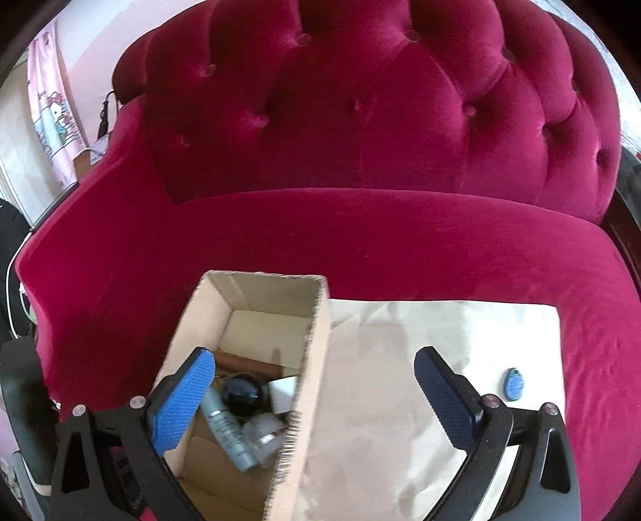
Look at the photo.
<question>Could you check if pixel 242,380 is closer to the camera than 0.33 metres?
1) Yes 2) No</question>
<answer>1</answer>
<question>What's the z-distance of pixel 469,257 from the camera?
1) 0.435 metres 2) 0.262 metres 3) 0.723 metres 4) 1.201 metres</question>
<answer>2</answer>
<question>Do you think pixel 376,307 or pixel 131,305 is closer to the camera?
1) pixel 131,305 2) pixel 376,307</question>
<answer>2</answer>
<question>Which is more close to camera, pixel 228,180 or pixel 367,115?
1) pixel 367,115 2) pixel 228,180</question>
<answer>1</answer>
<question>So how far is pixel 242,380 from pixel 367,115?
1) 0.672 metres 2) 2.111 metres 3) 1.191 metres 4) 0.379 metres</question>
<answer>4</answer>
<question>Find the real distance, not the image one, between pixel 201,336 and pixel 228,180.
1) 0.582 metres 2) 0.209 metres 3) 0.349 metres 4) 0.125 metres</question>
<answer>3</answer>
